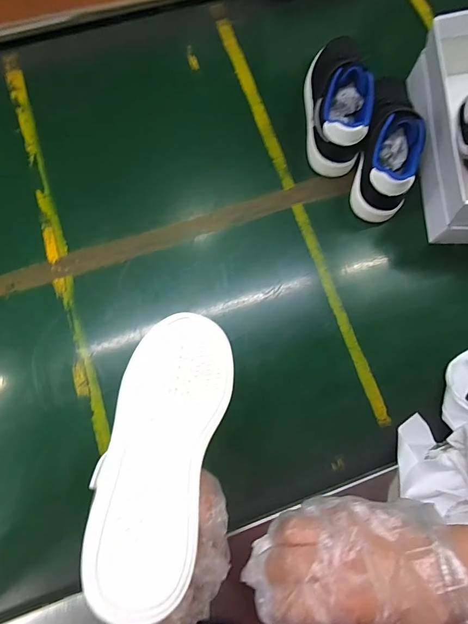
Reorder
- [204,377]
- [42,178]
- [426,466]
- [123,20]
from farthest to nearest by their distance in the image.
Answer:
1. [123,20]
2. [42,178]
3. [426,466]
4. [204,377]

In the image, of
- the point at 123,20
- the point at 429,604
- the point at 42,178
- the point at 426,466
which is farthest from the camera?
the point at 123,20

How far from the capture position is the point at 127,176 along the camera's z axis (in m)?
0.62

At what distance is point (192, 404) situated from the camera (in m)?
0.28

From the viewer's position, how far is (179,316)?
1.061 ft

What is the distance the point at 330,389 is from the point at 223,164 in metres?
0.41

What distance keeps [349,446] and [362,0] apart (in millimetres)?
781

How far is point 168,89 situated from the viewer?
61.6cm

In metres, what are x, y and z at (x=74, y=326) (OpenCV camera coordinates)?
(-0.214, 0.020, 0.488)

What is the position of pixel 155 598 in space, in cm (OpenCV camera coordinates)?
(-4.5, 16.4, 20.9)

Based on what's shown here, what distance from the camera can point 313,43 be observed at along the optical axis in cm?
70.2

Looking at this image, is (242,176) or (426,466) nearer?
(426,466)

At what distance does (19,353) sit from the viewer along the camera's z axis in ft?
1.58

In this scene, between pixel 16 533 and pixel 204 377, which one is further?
pixel 16 533

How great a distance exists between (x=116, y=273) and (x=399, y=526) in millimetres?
429

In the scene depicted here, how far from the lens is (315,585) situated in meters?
0.22

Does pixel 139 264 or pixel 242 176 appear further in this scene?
pixel 242 176

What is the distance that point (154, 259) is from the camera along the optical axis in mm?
508

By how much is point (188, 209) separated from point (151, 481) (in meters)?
0.49

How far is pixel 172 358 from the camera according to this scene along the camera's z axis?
29.3 centimetres

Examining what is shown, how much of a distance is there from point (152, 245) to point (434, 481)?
46.0 cm

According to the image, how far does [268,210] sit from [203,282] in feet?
0.47

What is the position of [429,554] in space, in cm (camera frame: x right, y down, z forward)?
(11.7, 14.5, 21.8)
